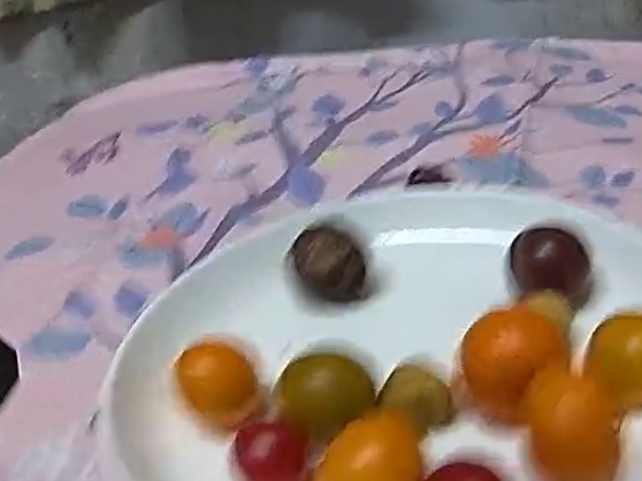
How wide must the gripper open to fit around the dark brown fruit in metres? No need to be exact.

Approx. 0.04 meters.

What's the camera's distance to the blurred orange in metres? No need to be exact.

Approx. 0.21 meters.

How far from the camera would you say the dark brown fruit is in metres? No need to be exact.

Approx. 0.35 meters.

